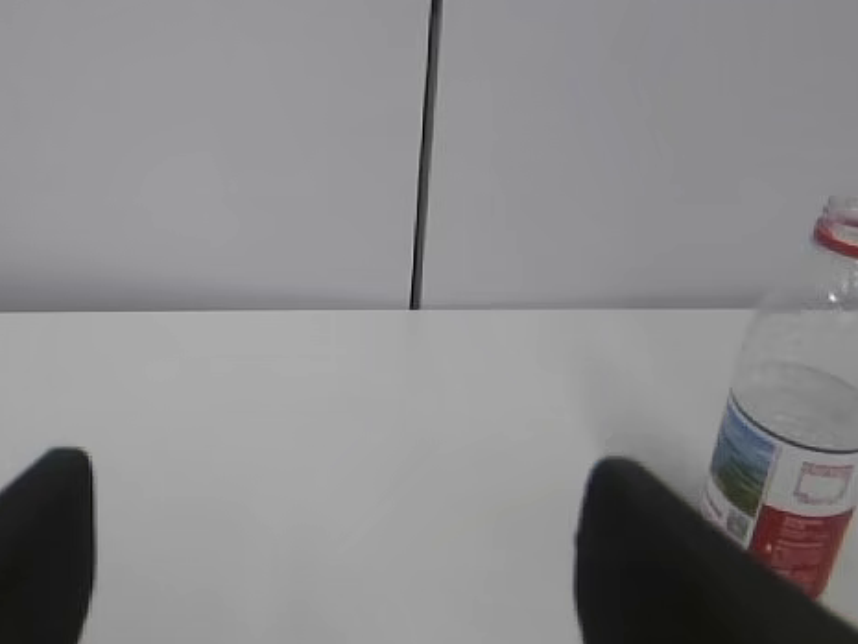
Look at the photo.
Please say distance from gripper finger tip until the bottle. 32.7 cm
